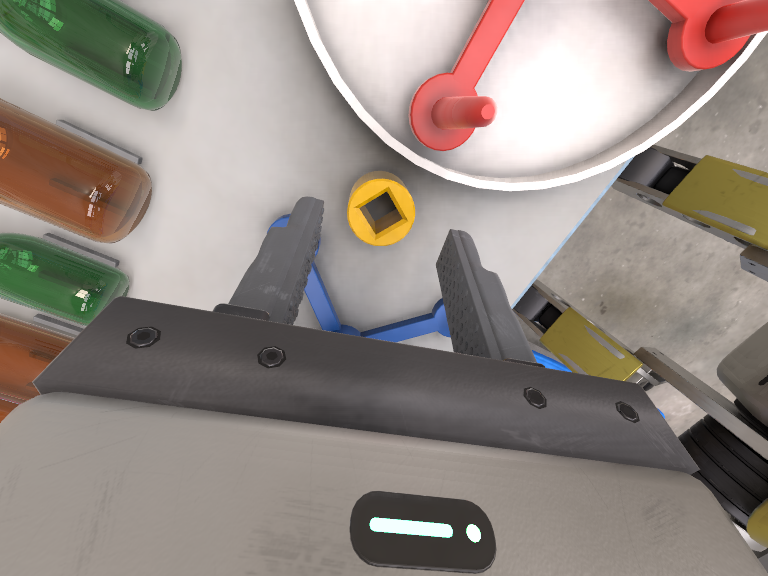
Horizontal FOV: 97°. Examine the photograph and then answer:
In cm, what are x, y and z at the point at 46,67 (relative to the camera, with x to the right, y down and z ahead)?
(-16.6, -10.9, 16.7)

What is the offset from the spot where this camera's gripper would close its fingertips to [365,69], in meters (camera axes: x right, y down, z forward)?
(-0.009, -0.080, 0.011)

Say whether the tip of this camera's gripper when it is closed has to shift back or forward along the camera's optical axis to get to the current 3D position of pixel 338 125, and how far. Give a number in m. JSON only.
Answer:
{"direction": "forward", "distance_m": 0.034}

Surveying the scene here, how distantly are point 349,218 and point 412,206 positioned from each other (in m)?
0.034

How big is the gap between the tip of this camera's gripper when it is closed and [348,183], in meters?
0.064

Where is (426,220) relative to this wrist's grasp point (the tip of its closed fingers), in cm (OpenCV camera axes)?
(2.7, -1.8, 6.0)

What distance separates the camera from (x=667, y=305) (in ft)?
4.025

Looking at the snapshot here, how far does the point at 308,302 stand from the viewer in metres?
0.233

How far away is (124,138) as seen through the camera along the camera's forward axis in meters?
0.183

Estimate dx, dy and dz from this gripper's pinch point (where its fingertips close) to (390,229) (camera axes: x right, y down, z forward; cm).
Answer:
(0.4, -0.8, 3.2)

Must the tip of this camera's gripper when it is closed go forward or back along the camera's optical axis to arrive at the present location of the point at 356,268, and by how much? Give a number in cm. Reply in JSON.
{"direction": "forward", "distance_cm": 7.3}

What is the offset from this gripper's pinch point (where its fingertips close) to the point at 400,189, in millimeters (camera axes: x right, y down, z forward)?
(9, -26, 22)

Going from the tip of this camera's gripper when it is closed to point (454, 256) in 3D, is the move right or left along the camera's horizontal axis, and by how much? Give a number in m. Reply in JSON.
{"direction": "right", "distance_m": 0.028}

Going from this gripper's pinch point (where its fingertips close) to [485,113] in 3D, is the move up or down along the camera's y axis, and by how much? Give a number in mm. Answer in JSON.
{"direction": "up", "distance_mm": 28}

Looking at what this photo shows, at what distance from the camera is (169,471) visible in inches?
1.64

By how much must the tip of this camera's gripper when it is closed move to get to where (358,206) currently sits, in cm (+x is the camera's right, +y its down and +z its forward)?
(-1.3, -1.8, 2.5)

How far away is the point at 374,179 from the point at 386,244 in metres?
0.035

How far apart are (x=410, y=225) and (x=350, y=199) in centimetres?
3.4

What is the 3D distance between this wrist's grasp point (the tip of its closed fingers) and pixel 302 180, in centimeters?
7.6

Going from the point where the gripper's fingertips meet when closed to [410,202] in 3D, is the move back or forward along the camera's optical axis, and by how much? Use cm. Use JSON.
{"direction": "forward", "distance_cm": 2.5}
